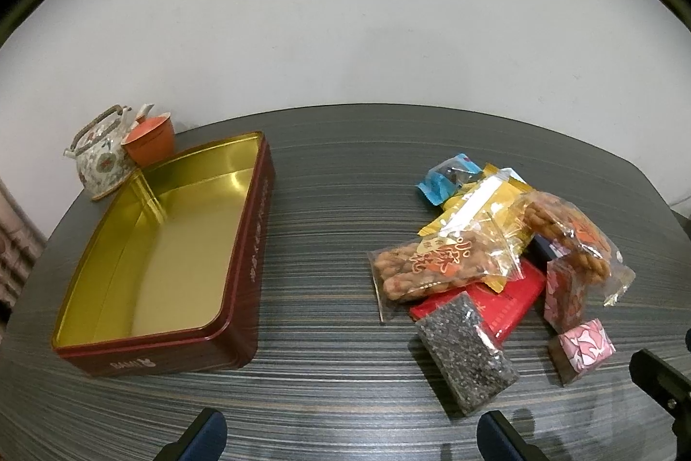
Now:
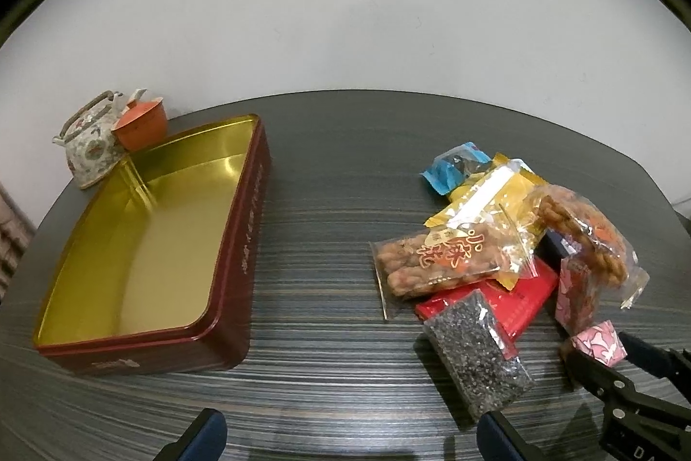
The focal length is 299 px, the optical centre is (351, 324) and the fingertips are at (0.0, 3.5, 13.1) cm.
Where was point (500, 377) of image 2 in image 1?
[485, 371]
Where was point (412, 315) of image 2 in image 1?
[407, 317]
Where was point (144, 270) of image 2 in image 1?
[157, 278]
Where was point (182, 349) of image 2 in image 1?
[195, 350]
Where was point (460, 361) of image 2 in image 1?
[448, 356]
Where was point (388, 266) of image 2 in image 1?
[384, 273]
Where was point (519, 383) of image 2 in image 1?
[504, 377]
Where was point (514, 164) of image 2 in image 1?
[503, 173]
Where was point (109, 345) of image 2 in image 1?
[126, 345]
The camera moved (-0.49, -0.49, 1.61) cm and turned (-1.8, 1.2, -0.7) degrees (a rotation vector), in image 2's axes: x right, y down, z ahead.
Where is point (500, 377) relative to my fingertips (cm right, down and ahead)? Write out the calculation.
In image 1: (485, 371)
Lens distortion: too large to triangulate
Depth ~ 13.1 cm
Right of the camera ~ 7.3 cm
Down from the camera ~ 2.6 cm
Offset = (right, down, depth) - fingertips = (7.3, 2.6, 13.1) - (0.0, 3.5, 13.1) = (7.3, -0.9, 0.0) cm
If I closed now, would that point be between the fingertips? no
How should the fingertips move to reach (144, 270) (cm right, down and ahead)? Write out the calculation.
In image 1: (157, 278)
Lens distortion: too large to triangulate
Depth ~ 20.0 cm
Right of the camera ~ -17.0 cm
Down from the camera ~ -4.5 cm
Offset = (right, down, depth) - fingertips = (-17.0, -4.5, 20.0) - (0.0, 3.5, 13.1) = (-17.0, -8.0, 6.9) cm
If I closed now, would that point be between the fingertips? no
